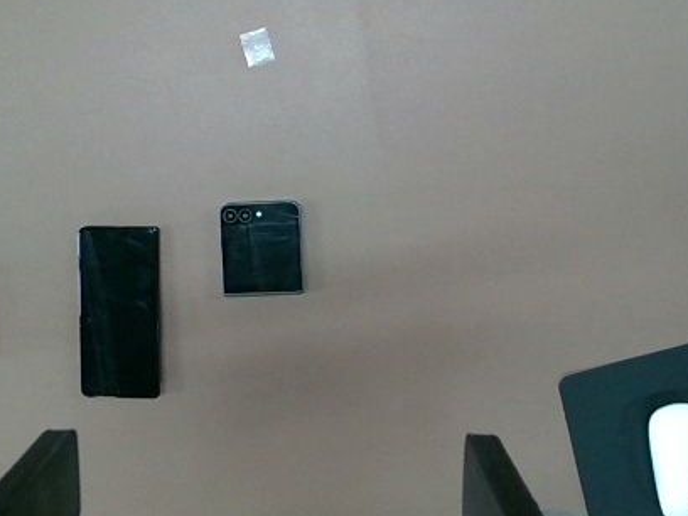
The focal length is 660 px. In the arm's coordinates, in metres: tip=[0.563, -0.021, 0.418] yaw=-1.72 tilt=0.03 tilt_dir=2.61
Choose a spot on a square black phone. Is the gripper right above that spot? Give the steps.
Square black phone: pixel (262, 231)
Where the gripper would land: (308, 214)
Offset right in the image ≈ -0.041 m
Offset up in the image ≈ -0.013 m
Image right, in the arm's axes = (cos(yaw), sin(yaw)) = (cos(-1.72), sin(-1.72)) = (-0.149, -0.989)
Image up, in the arm's axes = (-sin(yaw), cos(yaw)) = (0.989, -0.149)
Move = offset right * image right + offset up * image up = -0.041 * (-0.149, -0.989) + (-0.013) * (0.989, -0.149) = (-0.007, 0.042) m
New position = tip + move = (0.563, -0.021) + (-0.007, 0.042) = (0.556, 0.021) m
Length of the move = sqrt((-0.007)^2 + 0.042^2) = 0.043 m
Lined up (within 0.02 m)? 0.043 >= 0.02, so no
